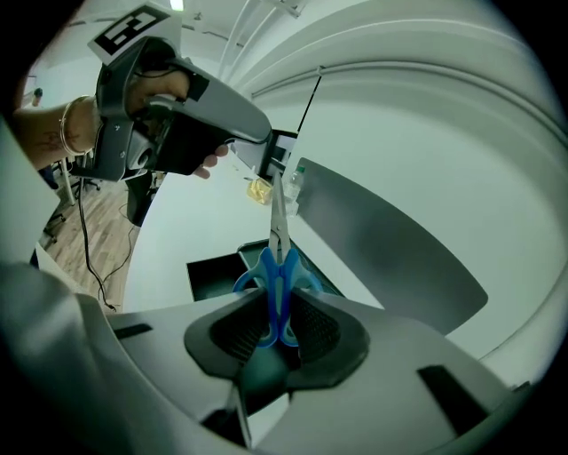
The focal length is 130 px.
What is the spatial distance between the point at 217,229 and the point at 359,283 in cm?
48.6

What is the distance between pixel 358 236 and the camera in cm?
39.4

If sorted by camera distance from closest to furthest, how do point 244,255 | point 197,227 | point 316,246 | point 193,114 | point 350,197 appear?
1. point 193,114
2. point 244,255
3. point 197,227
4. point 350,197
5. point 316,246

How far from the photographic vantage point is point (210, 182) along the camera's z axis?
0.630 meters

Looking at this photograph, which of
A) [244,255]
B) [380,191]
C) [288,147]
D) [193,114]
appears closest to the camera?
[193,114]

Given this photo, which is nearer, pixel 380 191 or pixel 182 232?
pixel 182 232

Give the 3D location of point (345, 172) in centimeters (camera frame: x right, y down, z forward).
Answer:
(36.0, -30.0, 70.6)

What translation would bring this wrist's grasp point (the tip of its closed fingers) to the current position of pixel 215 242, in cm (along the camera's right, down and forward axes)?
(-18.0, -0.5, 23.4)

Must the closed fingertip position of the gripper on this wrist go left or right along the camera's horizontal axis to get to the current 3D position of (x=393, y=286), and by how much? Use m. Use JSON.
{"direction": "right", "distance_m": 0.321}

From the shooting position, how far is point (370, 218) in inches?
14.19

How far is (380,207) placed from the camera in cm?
33.4

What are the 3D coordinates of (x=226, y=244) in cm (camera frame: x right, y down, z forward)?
(-15.6, 5.6, 34.9)

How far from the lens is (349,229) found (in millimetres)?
423

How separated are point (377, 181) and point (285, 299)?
70.6 cm

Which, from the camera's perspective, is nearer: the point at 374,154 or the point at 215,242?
the point at 215,242

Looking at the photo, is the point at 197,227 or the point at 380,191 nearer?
the point at 197,227

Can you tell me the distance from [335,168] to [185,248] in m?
0.841

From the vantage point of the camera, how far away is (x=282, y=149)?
232.4cm

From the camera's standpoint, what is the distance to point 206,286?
0.761ft

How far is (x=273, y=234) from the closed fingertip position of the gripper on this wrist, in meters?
0.047

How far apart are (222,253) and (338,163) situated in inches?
30.84

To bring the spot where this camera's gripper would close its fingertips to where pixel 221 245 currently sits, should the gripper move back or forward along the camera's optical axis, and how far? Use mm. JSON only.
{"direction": "forward", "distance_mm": 233}

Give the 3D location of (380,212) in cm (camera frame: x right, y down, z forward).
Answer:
(27.8, -3.4, 33.5)

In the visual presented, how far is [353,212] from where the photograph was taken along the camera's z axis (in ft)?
1.333

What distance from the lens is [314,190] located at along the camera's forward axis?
543 millimetres

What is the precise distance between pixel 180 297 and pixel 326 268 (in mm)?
387

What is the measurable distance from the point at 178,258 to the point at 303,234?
0.417 m
